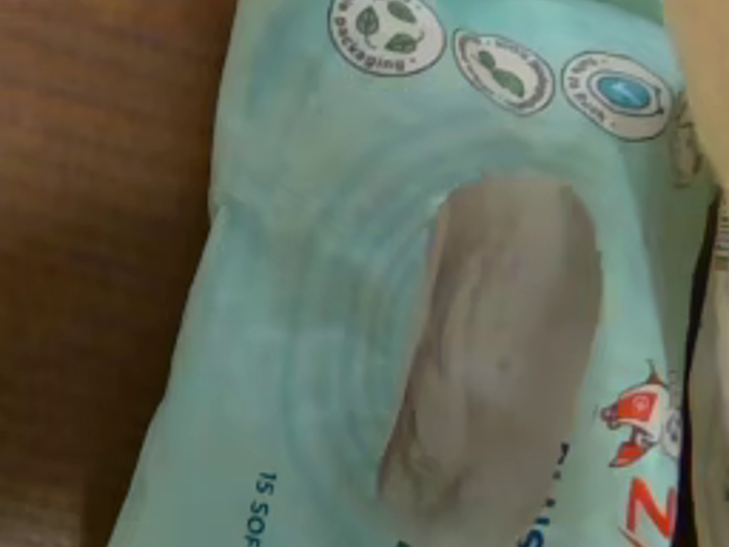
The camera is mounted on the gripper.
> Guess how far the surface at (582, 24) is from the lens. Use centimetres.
It's 12 centimetres away.
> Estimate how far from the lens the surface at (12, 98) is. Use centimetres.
It's roughly 12 centimetres from the lens.
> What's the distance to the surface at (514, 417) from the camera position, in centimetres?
I'd estimate 11 centimetres.
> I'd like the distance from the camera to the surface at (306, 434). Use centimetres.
Estimated at 11 centimetres.
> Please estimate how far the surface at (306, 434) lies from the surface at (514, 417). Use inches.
~1 inch
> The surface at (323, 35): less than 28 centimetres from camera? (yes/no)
yes
